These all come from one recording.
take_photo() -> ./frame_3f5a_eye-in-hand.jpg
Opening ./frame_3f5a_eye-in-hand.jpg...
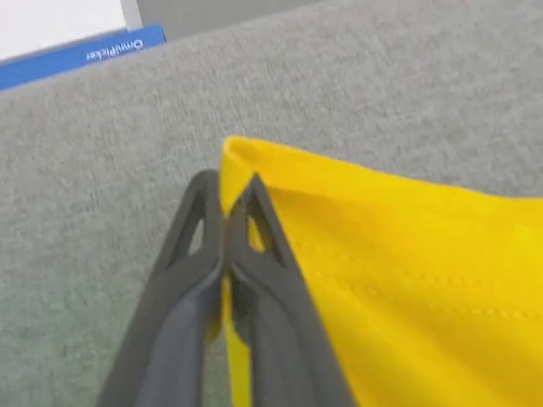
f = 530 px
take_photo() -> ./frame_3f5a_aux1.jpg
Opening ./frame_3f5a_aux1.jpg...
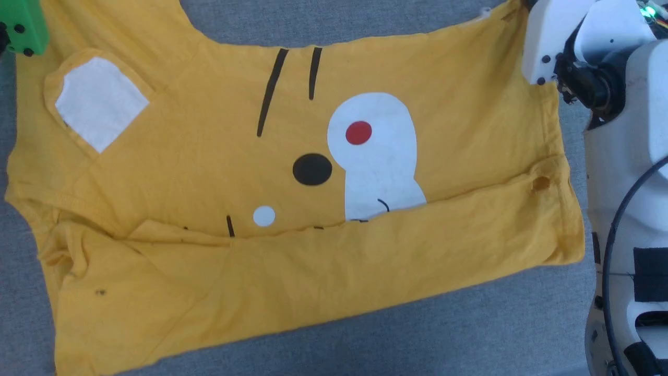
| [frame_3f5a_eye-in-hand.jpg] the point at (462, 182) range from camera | 13.5 centimetres. |
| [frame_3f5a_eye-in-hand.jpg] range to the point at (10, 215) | 13.4 centimetres. |
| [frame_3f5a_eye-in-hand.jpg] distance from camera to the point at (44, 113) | 14.7 centimetres. |
